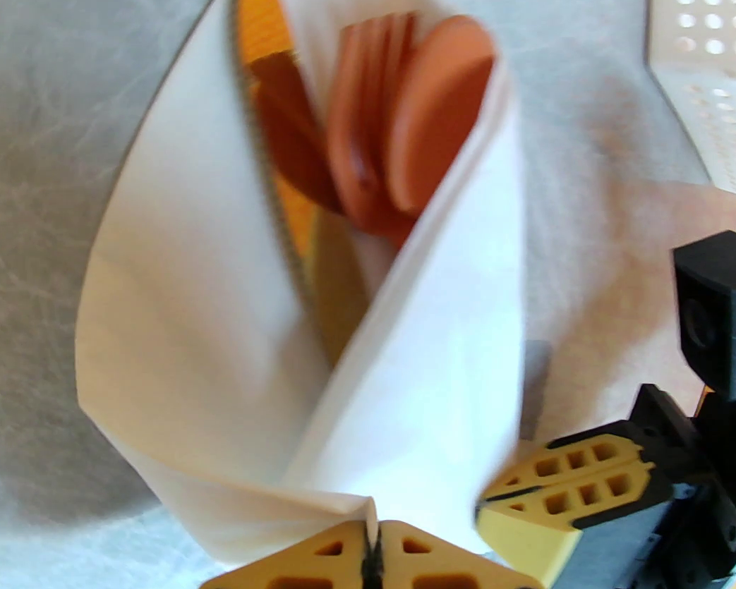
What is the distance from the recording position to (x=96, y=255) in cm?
7.3

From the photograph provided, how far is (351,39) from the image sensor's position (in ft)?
0.277

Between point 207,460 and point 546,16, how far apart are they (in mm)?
160

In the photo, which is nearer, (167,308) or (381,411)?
(167,308)

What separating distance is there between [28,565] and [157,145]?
0.327 ft

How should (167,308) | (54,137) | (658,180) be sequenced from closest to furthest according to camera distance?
(54,137)
(167,308)
(658,180)

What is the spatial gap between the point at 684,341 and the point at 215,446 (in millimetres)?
153

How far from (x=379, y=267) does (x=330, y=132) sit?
0.034 meters

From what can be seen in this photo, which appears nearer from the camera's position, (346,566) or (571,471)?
(346,566)

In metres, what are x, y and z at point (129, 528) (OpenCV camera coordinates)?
(-0.055, 0.054, 0.088)

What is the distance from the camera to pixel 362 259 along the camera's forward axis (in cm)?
10.5

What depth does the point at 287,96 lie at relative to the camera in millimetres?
84

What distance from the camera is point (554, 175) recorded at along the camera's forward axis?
0.146m

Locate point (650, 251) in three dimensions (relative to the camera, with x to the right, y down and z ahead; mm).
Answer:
(152, -23, 220)

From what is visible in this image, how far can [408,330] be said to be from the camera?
10.9 cm

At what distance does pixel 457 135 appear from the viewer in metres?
0.095

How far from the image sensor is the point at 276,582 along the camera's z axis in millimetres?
64

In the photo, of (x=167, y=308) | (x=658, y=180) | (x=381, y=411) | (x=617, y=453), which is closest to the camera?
(x=167, y=308)

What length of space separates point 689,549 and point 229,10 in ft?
0.693

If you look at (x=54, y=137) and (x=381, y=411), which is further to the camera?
(x=381, y=411)

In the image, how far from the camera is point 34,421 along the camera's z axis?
71mm

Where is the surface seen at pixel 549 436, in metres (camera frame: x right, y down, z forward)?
(0.083, 0.065, 0.199)

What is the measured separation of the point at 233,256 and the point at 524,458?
13.5 cm
